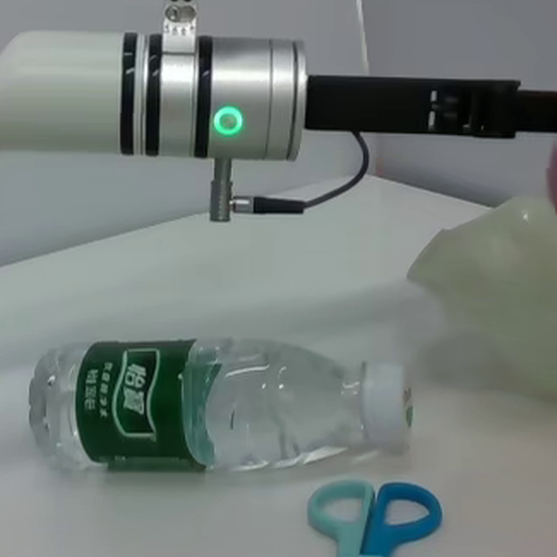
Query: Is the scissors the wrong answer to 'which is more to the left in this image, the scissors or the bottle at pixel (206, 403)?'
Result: Yes.
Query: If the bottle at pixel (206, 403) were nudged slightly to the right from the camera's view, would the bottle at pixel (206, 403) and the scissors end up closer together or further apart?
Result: Closer together.
